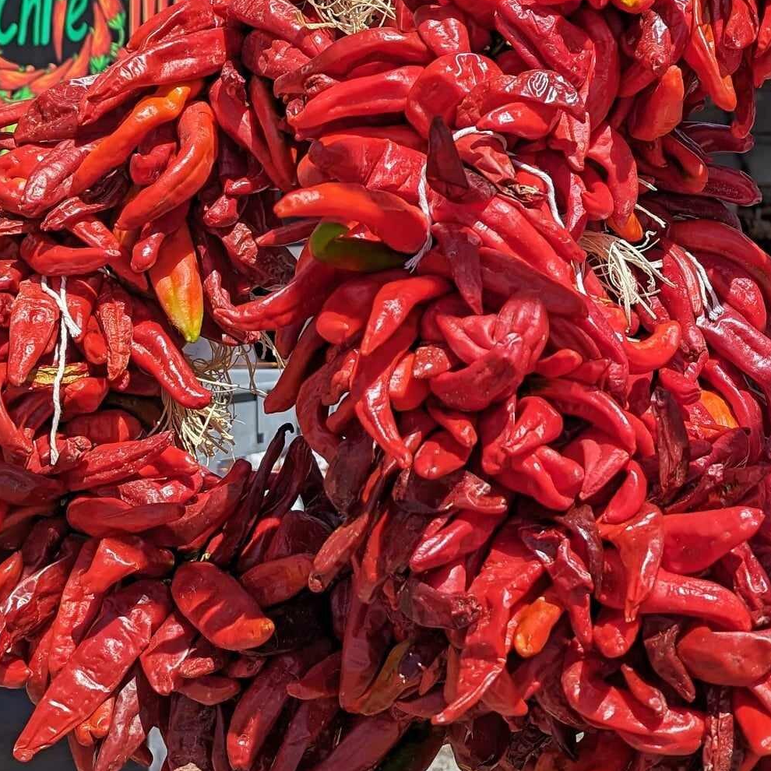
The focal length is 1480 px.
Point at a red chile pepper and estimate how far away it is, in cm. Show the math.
Pixel: (95, 665)
Opposite edges: (19, 761), (162, 583)
Apparent size = √((162 - 19)² + (761 - 583)²) = 228 px
True size ≈ 10.6 cm
Distance from the camera = focal length · true size / apparent size = 1480 · 10.6 / 228 = 68.8 cm
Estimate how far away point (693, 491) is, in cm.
65.4
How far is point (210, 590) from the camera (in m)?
0.696
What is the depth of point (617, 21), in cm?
68.7
